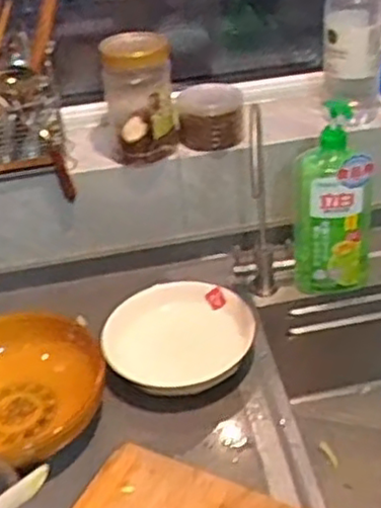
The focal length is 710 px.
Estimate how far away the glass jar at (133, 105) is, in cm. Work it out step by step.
Edges: (132, 31), (147, 163)
True size ≈ 19.2 cm
Size in the image = √((147 - 132)² + (163 - 31)²) = 133 px
Depth = focal length × true size / size in the image = 710 × 19.2 / 133 = 102.5 cm
